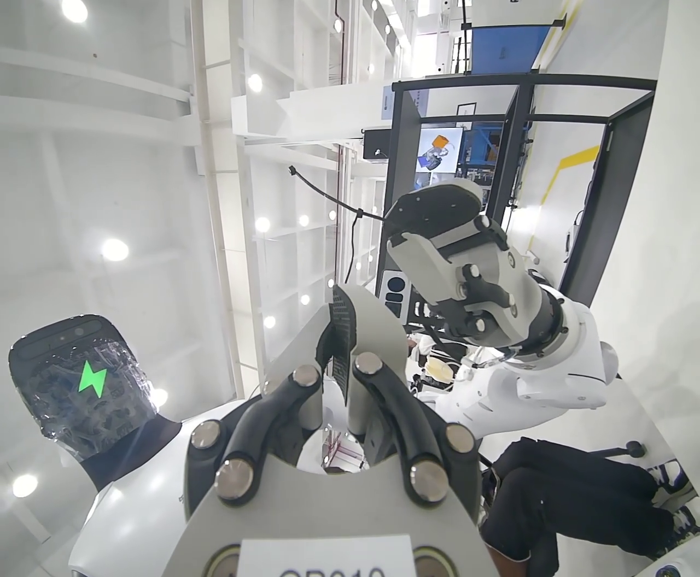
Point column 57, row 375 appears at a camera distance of 35 centimeters.
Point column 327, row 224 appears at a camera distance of 480 centimeters.
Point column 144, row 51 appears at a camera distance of 204 centimeters.
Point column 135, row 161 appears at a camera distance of 221 centimeters.
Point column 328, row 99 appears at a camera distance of 255 centimeters.
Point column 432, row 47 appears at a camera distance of 403 centimeters.
